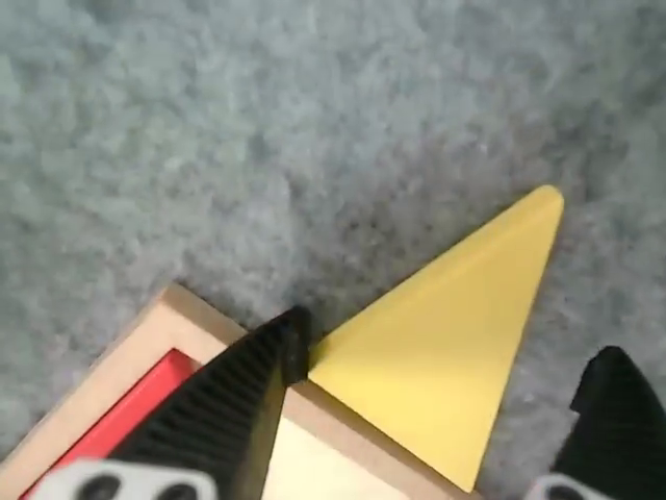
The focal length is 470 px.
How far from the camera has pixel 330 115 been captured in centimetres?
8.9

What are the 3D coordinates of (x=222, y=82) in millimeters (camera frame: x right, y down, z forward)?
(-22, -31, 86)

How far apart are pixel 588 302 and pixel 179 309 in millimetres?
93

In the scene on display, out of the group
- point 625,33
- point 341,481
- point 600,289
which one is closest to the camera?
point 625,33

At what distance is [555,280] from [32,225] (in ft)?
0.38

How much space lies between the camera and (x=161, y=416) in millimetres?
87

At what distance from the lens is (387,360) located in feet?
0.37

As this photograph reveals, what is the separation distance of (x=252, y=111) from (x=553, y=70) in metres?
0.06

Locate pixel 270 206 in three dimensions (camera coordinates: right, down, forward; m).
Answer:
(-0.015, -0.009, 0.099)

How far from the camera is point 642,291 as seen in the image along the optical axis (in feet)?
0.35

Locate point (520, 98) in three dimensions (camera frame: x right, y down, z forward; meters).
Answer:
(0.033, -0.028, 0.086)

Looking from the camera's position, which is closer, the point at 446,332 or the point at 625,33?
the point at 625,33

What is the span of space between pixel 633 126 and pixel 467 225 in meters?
0.04

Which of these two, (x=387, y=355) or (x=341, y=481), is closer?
(x=387, y=355)

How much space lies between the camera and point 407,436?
127mm

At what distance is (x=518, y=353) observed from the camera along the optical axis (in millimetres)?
118

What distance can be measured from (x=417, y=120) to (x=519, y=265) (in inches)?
1.51

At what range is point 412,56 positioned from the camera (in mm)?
83

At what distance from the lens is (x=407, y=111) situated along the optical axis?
0.09 metres

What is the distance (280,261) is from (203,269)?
18 mm

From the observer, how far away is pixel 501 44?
8.2cm

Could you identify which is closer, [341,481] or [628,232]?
[628,232]

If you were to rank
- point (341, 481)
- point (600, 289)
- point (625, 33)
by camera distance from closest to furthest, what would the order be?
1. point (625, 33)
2. point (600, 289)
3. point (341, 481)
